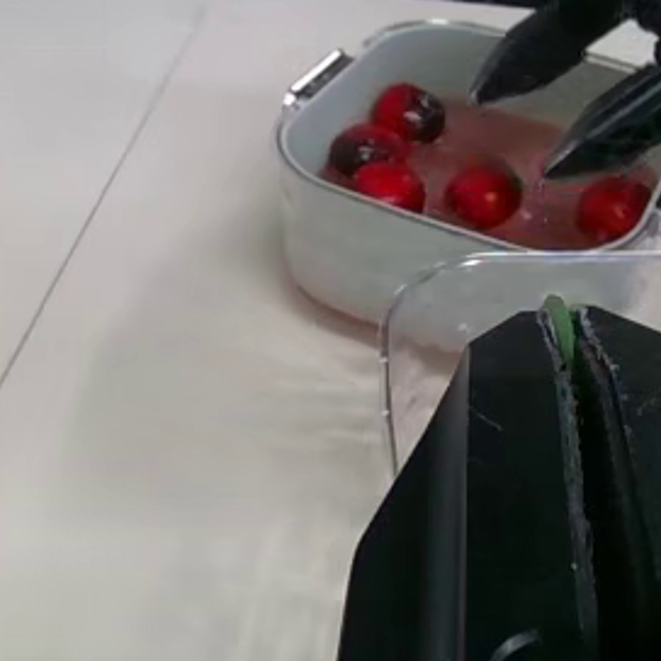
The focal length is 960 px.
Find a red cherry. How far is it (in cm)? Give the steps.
Pixel: (404, 110)
Opposite edges: (380, 98), (443, 129)
Apparent size = √((443 - 380)² + (129 - 98)²) = 70 px
Actual size ≈ 3.1 cm
Depth = focal length · actual size / apparent size = 960 · 3.1 / 70 = 42.5 cm
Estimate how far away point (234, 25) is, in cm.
58.2
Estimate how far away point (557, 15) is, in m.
0.356
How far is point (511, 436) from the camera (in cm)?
7.1
